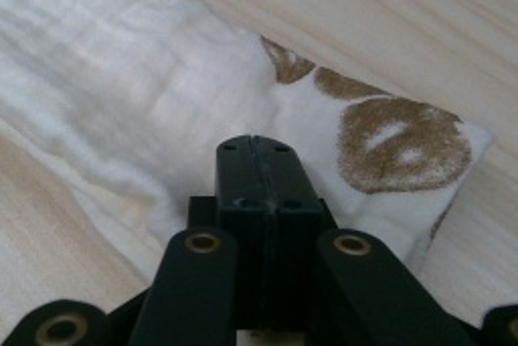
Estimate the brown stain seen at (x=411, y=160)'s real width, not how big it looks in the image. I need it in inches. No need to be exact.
Width-wise, the brown stain seen at (x=411, y=160) comes in at 1 in.
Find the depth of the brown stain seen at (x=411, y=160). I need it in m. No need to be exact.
From where the picture was taken, the brown stain seen at (x=411, y=160) is about 0.09 m away.
